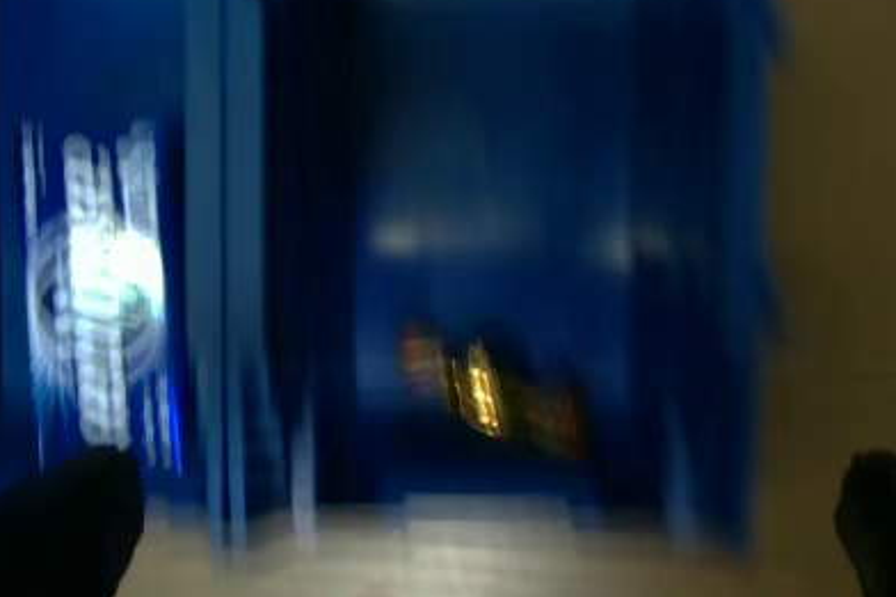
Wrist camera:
Which should a helper touch first if told to work through the objects from right to left in this photo, the blue candy located at (92, 305) or the gold candy located at (492, 385)? the gold candy
With x increasing to the right across the image, is the x-coordinate of the blue candy located at (92, 305) less than that of the gold candy located at (492, 385)? yes
